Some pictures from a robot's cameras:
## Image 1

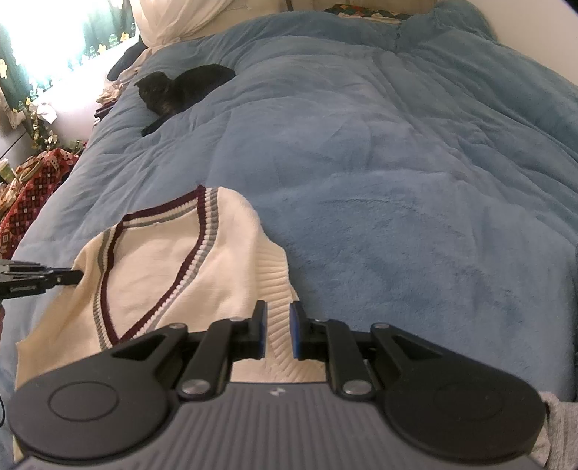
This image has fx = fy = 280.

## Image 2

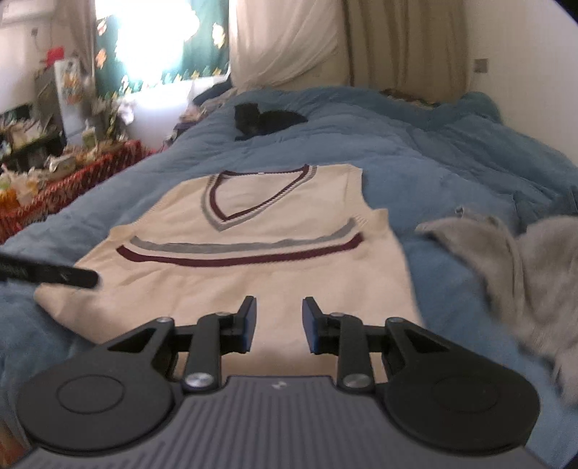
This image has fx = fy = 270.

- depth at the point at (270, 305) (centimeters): 21.5
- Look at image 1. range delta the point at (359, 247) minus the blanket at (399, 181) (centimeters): -3.2
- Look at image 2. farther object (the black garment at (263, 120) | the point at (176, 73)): point at (176, 73)
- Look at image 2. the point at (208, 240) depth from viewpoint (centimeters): 33.0
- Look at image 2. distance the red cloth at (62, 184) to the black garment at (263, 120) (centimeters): 106.2
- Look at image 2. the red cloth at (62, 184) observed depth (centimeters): 98.5
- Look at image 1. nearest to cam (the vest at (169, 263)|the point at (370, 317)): point at (370, 317)
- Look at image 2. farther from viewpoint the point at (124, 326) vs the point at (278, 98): point at (278, 98)
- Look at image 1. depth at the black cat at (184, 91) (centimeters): 73.2
